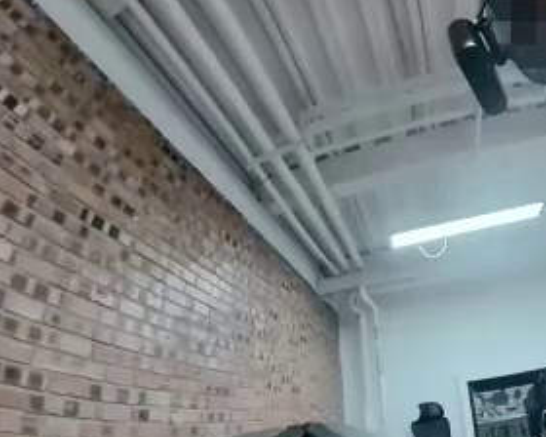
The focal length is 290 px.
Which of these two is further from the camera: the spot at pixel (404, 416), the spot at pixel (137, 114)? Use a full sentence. Depth comparison of the spot at pixel (404, 416) and the spot at pixel (137, 114): the farther is the spot at pixel (404, 416).
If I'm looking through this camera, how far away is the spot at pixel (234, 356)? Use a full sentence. From where the picture was taken, the spot at pixel (234, 356) is about 1.45 m away.
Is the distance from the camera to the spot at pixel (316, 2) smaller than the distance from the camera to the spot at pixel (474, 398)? Yes.
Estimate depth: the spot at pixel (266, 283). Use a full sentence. From the lens, the spot at pixel (266, 283) is about 2.01 m away.
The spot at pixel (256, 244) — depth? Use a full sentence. The distance between the lens and the spot at pixel (256, 244) is 2.04 m.
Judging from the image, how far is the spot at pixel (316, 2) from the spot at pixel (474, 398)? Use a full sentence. Measured in 3D, the distance from the spot at pixel (316, 2) to the spot at pixel (474, 398) is 3.71 m.
